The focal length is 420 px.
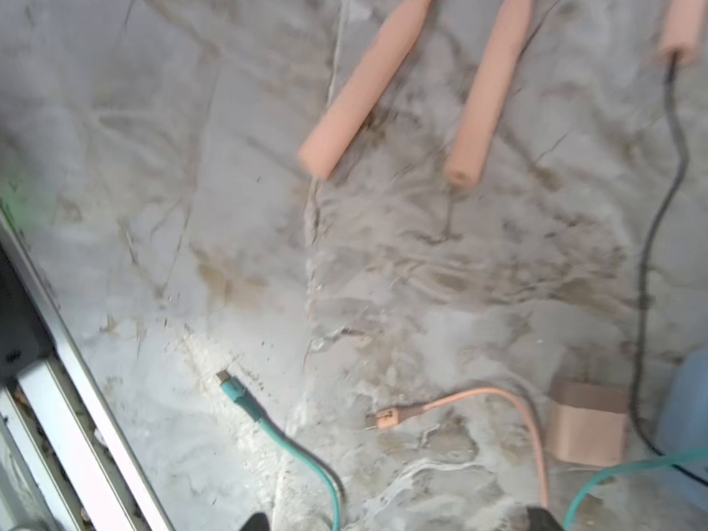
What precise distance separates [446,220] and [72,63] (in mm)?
283

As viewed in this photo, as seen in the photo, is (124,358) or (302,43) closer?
(124,358)

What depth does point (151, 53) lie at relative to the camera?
327 millimetres

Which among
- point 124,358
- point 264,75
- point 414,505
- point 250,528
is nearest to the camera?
point 250,528

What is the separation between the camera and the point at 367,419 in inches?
10.70

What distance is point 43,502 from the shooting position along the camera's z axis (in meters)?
0.285

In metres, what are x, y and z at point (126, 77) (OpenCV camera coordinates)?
(-0.157, -0.122, 0.326)

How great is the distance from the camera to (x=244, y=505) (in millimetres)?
273

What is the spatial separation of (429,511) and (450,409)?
0.062m

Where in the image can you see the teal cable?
(259, 416)

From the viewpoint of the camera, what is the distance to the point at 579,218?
0.915ft

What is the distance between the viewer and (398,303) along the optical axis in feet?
0.927

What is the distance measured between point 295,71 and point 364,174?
0.086 m

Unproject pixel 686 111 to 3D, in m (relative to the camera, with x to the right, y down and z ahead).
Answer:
(0.241, -0.104, 0.283)

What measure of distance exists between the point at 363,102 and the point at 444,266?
0.115m

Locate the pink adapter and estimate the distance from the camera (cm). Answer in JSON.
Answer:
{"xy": [586, 425], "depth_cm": 23.4}

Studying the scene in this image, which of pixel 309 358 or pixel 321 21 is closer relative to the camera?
pixel 309 358

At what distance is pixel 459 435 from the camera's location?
0.870 feet

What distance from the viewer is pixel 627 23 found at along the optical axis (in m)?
0.297
